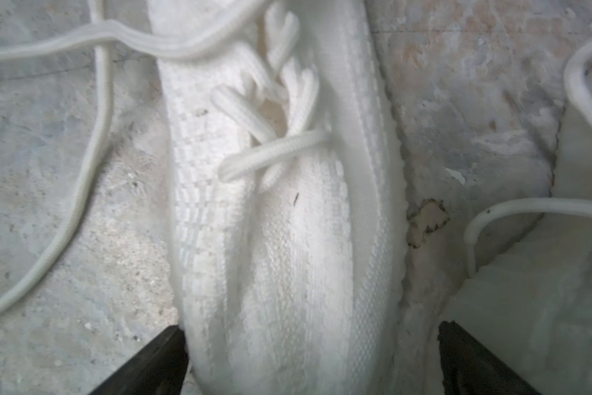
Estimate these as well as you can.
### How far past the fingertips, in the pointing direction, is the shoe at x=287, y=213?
0.4 in

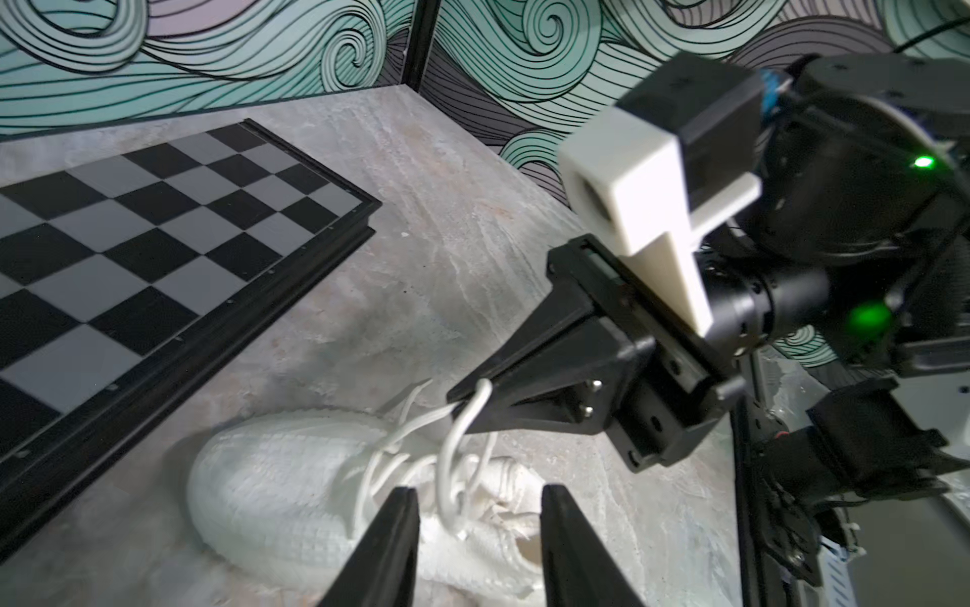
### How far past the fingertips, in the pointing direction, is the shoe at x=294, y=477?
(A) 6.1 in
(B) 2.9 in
(B) 2.9 in

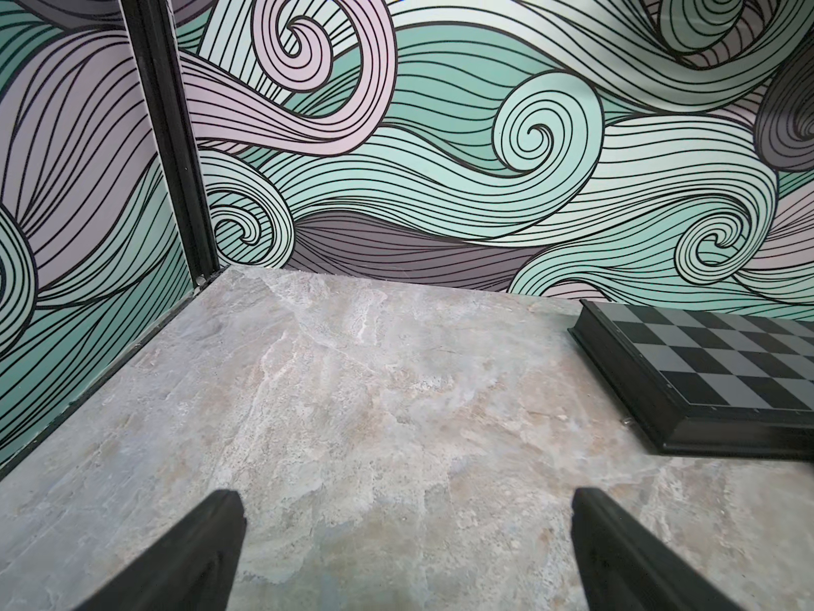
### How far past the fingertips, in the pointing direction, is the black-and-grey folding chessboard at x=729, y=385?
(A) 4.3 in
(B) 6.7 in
(B) 6.7 in

